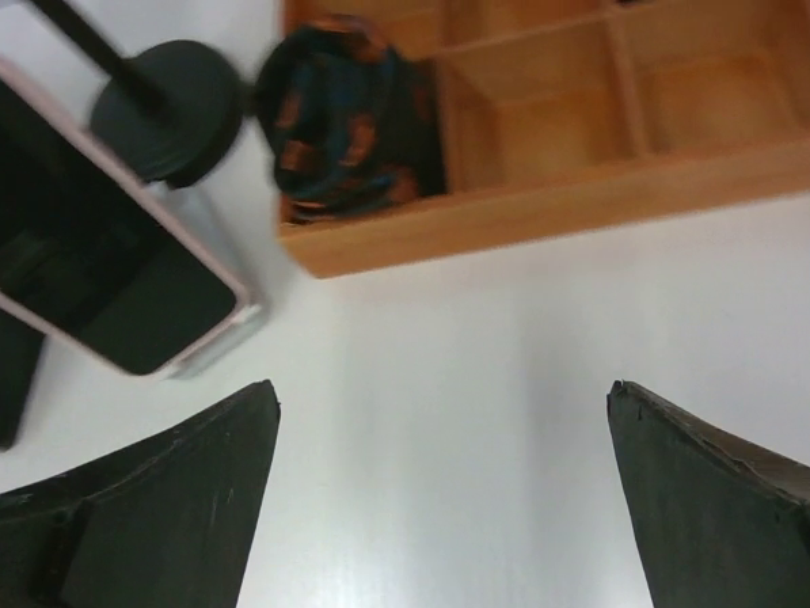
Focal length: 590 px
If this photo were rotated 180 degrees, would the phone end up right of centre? Yes
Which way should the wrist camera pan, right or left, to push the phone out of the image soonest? Right
